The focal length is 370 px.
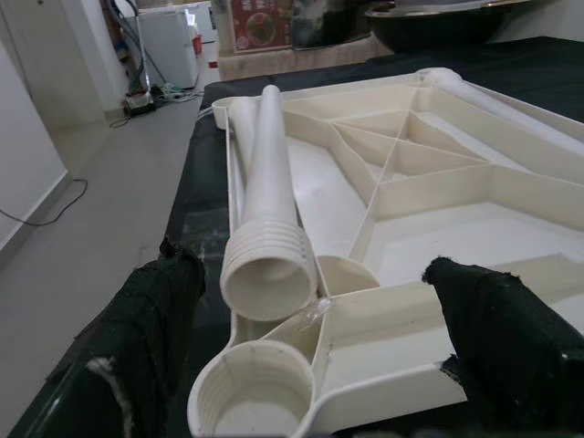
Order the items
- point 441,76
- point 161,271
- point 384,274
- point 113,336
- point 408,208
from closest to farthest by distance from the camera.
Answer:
point 113,336 → point 161,271 → point 384,274 → point 408,208 → point 441,76

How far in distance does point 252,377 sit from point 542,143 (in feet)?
1.117

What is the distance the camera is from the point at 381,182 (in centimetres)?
31.4

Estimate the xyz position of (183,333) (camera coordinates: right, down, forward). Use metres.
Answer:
(-0.026, 0.027, 0.087)

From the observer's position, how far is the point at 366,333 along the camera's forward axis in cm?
20.5

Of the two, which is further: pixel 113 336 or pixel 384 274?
pixel 384 274

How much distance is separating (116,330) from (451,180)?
1.009 ft

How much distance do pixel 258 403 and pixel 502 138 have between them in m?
0.365

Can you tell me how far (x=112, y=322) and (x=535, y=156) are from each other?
0.393 m

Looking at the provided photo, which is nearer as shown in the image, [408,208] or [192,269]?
[192,269]

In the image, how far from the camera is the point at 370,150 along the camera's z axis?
0.403 m

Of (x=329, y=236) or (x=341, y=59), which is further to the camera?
(x=341, y=59)

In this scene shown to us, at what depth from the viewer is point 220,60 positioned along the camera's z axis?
1106mm

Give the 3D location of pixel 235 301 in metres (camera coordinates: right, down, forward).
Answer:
(-0.030, 0.042, 0.188)

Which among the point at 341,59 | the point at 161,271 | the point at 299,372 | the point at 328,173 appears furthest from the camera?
the point at 341,59

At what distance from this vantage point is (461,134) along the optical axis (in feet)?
1.448

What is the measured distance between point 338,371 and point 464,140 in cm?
33.7

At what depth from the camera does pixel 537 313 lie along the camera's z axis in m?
0.069

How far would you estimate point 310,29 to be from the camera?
1091 millimetres

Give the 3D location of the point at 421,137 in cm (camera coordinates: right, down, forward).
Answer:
(14.5, -9.4, 43.1)

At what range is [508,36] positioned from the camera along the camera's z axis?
0.932 meters

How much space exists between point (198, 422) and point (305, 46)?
113.0 cm

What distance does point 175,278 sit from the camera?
0.277 ft
